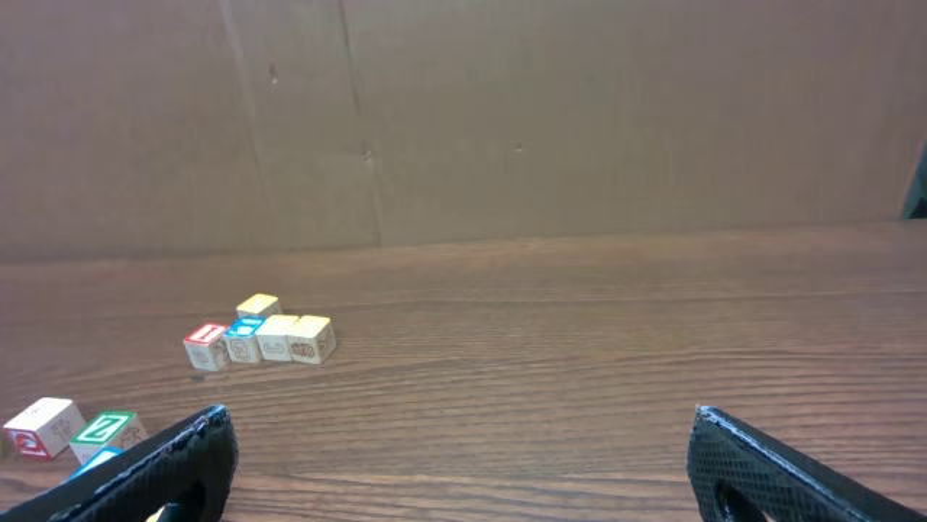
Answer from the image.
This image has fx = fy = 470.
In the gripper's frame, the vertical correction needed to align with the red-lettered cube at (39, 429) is 18.1 cm down.
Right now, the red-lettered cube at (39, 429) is 39.8 cm from the gripper tips.
